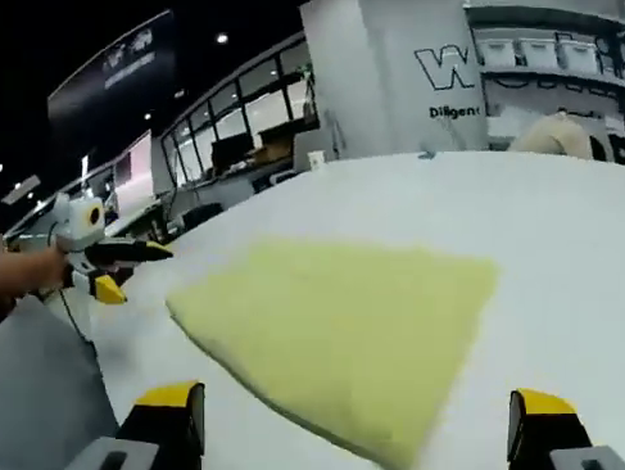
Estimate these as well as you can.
Is the spot at (453,316) less than 16 centimeters out from the lens?
Answer: no
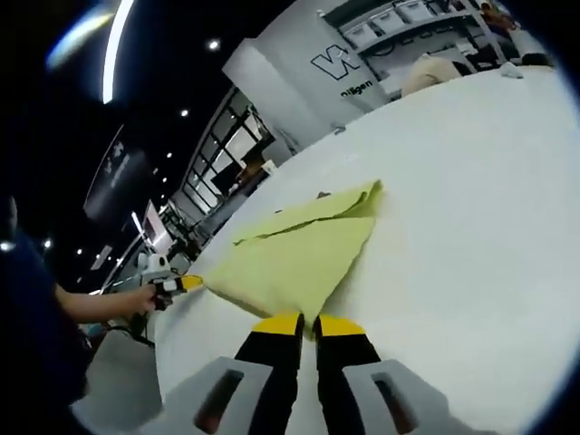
Is the spot at (396,307) less than 6 centimeters out from the lens?
Answer: no
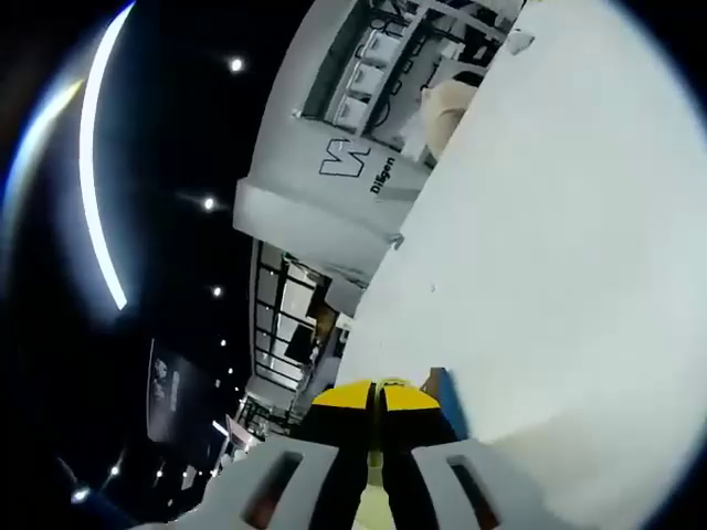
Is the spot at (347,401) less than 16 centimeters out from the lens?
Answer: yes
